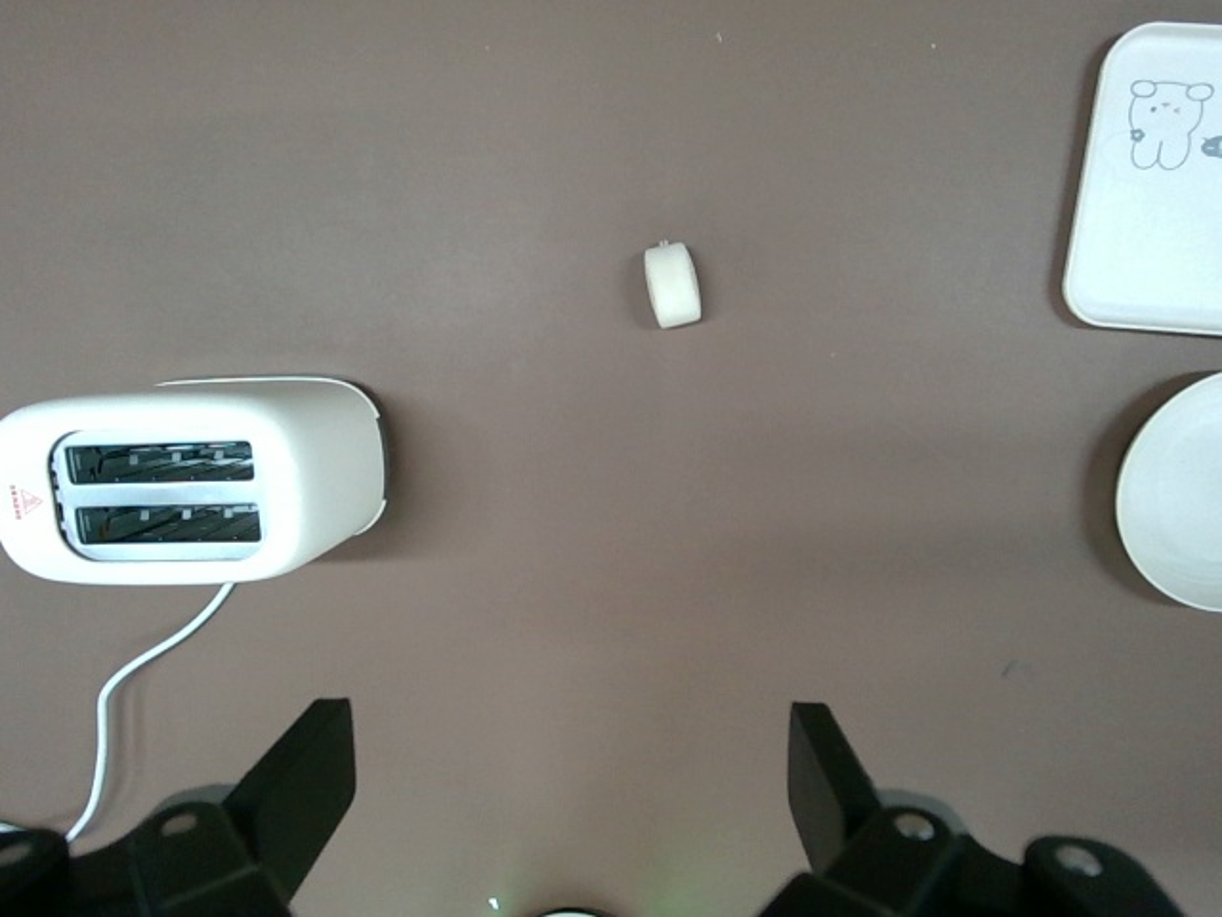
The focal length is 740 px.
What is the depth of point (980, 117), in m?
0.569
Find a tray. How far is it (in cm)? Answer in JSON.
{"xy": [1158, 180], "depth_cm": 56.7}
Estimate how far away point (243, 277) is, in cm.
61.3
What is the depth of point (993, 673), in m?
0.639
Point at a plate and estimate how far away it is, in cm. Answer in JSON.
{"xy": [1173, 499], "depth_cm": 60.5}
